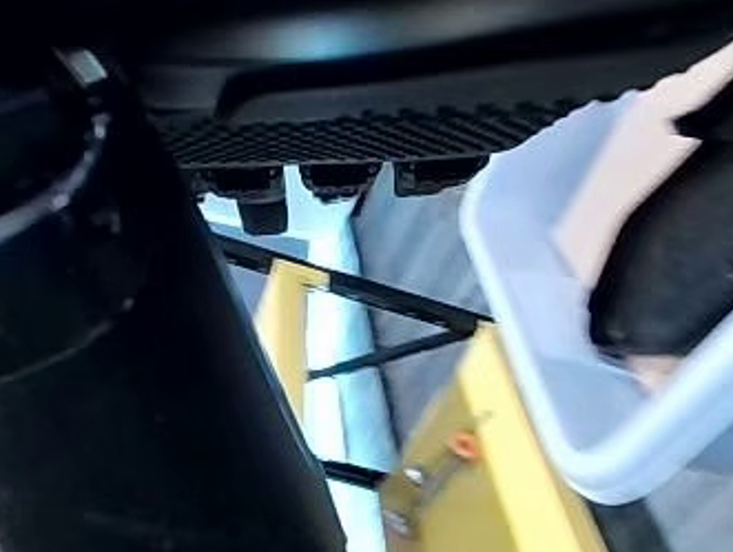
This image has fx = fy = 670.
Q1. Which is closest to the camera between the surface at column 184, row 165 and the surface at column 499, row 271?
A1. surface at column 184, row 165

Q2. Depth to the surface at column 253, row 455, please. In cm, please.
A2. 6

Q3. Is the surface at column 448, row 114 more than 10 cm from where the picture was taken?
A3. No.

Q4. What's the distance from my viewpoint to the surface at column 468, row 404? In cm, please.
A4. 89

